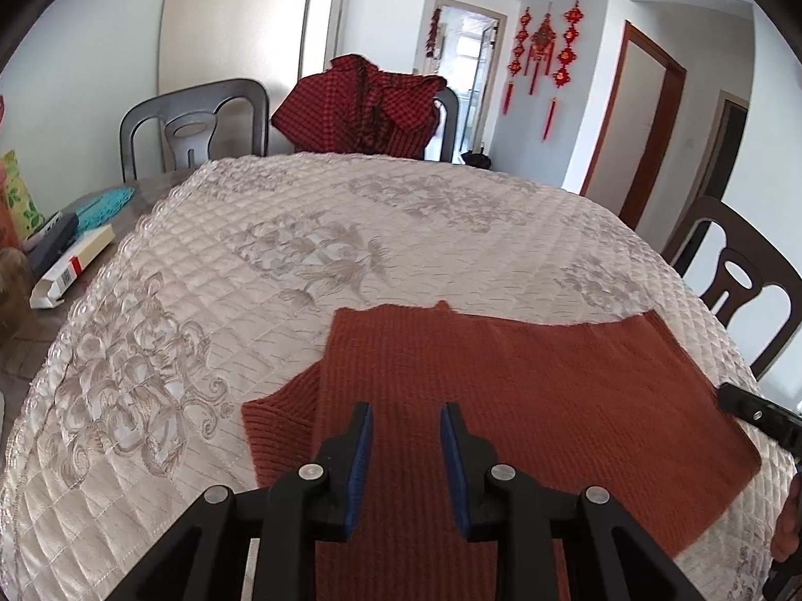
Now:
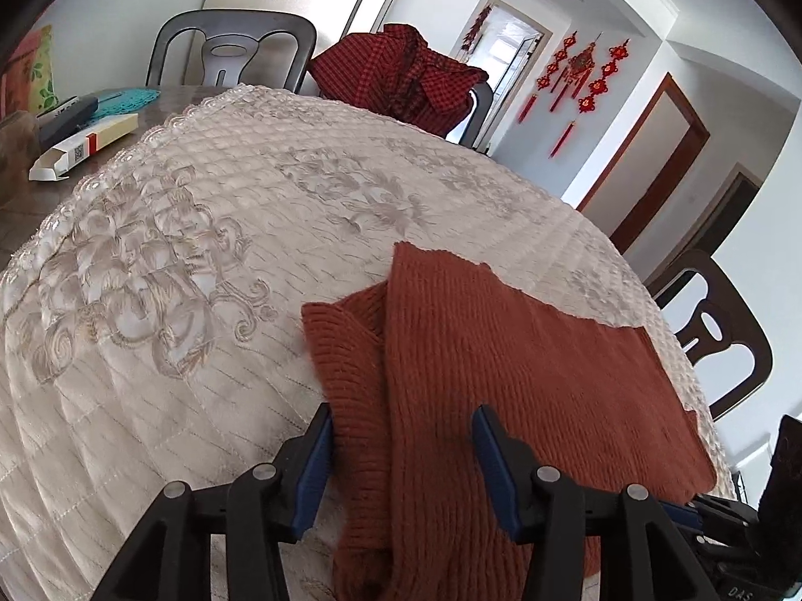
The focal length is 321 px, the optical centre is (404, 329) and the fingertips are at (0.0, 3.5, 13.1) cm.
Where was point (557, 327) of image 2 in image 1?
[534, 347]
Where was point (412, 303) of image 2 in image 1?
[344, 376]
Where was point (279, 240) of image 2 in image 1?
[235, 333]
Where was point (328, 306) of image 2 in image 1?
[257, 406]
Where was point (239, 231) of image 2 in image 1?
[200, 332]
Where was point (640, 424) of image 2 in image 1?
[649, 429]
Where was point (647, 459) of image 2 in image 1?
[660, 469]
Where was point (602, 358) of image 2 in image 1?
[596, 366]
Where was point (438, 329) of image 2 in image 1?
[367, 400]
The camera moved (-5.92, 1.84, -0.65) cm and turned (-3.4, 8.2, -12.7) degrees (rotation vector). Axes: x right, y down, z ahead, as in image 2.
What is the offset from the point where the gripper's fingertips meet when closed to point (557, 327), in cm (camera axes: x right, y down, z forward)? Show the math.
In image 1: (534, 347)
Lens distortion: too large to triangulate
Depth by eye ≈ 21.4 cm
Right of the camera ≈ 11.1 cm
Down from the camera ≈ -0.1 cm
Offset = (right, down, depth) − fingertips = (11.1, -0.1, 21.4) − (0.0, 3.5, 13.1) = (11.1, -3.6, 8.3) cm
Is that point where the fingertips would close? no
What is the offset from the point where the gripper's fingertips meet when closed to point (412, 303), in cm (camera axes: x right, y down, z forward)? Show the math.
In image 1: (344, 376)
Lens distortion: small
Without the rotation = (344, 376) rotated by (3.4, -8.2, 12.7) degrees = (288, 338)
Shift in x = 288 − 412 = -124 px
Pixels from centre = 288 − 404 = -116 px
Depth = (focal length × move right − pixels from centre × move ahead) / shift = (321 × (-5.92) − (-116) × (-0.65)) / (-124) = (-1900.32 − 75.4) / (-124) = -1975.72 / (-124) = 15.9 cm
Right of the camera = (x − centre x) × depth / focal length = (412 − 404) × 15.9 / 321 = 0.4 cm
Down from the camera = (y − centre y) × depth / focal length = (303 − 329) × 15.9 / 321 = -1.3 cm
Offset = (right, down, depth) − fingertips = (0.4, -1.3, 15.9) − (0.0, 3.5, 13.1) = (0.4, -4.8, 2.8) cm
Is that point where the fingertips would close? no
